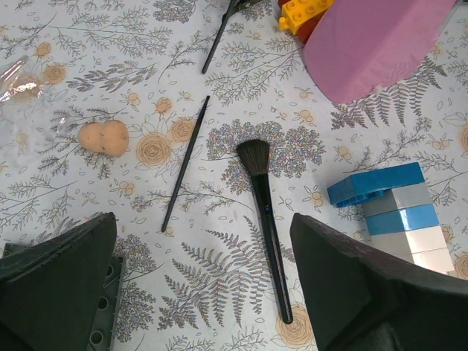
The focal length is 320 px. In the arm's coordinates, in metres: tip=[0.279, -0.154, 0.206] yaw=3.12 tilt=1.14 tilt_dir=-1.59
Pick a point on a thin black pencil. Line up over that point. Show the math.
Thin black pencil: at (200, 118)
Where the gripper would land: (206, 247)
Error right in the image ≈ -0.006 m
Error up in the image ≈ 0.145 m
Image right, in the arm's axes = (cos(yaw), sin(yaw)) = (cos(3.12), sin(3.12)) = (-1.000, 0.022)
Image up, in the arm's axes = (-sin(yaw), cos(yaw)) = (-0.022, -1.000)
Move = error right × image right + error up × image up = -0.006 × (-1.000, 0.022) + 0.145 × (-0.022, -1.000) = (0.003, -0.145) m
Target = tip + move = (0.279, -0.154) + (0.003, -0.145) = (0.282, -0.299) m
Distance to move = √(0.003² + (-0.145)²) = 0.145 m
Lined up to begin with (within 0.02 m)? 0.145 ≥ 0.02, so no
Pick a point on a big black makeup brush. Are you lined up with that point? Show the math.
Big black makeup brush: at (253, 150)
Where the gripper would land: (206, 247)
Error right in the image ≈ 0.051 m
Error up in the image ≈ 0.101 m
Image right, in the arm's axes = (cos(yaw), sin(yaw)) = (cos(3.12), sin(3.12)) = (-1.000, 0.022)
Image up, in the arm's axes = (-sin(yaw), cos(yaw)) = (-0.022, -1.000)
Move = error right × image right + error up × image up = 0.051 × (-1.000, 0.022) + 0.101 × (-0.022, -1.000) = (-0.053, -0.100) m
Target = tip + move = (0.279, -0.154) + (-0.053, -0.100) = (0.226, -0.254) m
Distance to move = √((-0.053)² + (-0.100)²) = 0.113 m
Lined up (within 0.02 m)? 0.113 ≥ 0.02, so no
